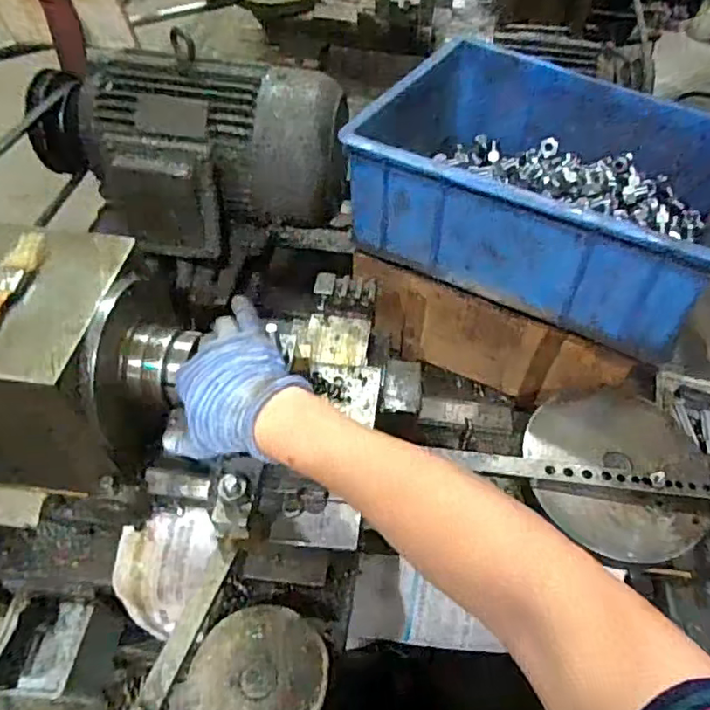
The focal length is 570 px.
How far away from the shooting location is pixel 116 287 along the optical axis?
0.490 m

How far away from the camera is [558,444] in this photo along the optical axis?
561 millimetres

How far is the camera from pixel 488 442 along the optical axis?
2.001ft

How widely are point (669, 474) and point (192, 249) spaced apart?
1.932 ft

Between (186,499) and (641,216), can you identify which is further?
(641,216)

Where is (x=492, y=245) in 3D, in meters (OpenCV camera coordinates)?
(0.147, -0.114, 0.591)

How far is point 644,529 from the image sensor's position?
20.10 inches

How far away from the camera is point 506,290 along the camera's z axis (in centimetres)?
62.1

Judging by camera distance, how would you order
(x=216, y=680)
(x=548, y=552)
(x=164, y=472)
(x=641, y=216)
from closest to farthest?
(x=548, y=552) < (x=216, y=680) < (x=164, y=472) < (x=641, y=216)

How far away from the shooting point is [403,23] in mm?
1097

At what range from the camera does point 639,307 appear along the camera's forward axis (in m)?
0.552

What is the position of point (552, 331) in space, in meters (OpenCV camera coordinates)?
(0.228, -0.027, 0.639)

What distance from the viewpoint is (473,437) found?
61.5 centimetres

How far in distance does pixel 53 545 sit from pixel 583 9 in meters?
1.246

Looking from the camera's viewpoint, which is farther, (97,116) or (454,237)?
(97,116)

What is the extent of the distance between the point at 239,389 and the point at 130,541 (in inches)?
12.81

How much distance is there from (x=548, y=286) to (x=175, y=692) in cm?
48.7

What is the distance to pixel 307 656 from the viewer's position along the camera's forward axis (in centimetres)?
42.7

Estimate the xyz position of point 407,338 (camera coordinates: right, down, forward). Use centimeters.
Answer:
(7.4, -2.2, 76.6)

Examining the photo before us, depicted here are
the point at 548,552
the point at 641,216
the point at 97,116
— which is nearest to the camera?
the point at 548,552

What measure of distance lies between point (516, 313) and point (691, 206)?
11.38 inches

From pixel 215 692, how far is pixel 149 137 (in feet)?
1.847

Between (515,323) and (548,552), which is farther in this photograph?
(515,323)
